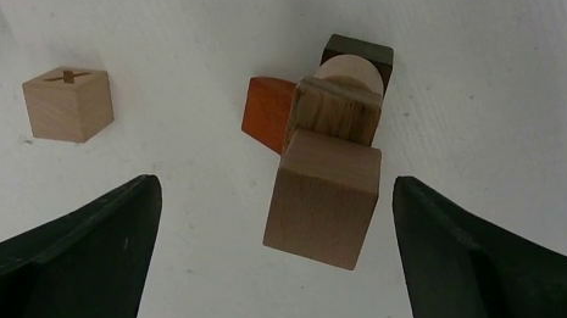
Would 'it's to the left of the tan cube at (x=68, y=99)' be a correct hint for locating the small orange block at (x=270, y=95) in this photo?
Answer:
No.
To close the gap between the tan cube at (x=68, y=99) and the small orange block at (x=270, y=95) by moving only the small orange block at (x=270, y=95), which way should the arm slide it in the image, left or right?
Answer:
Left.
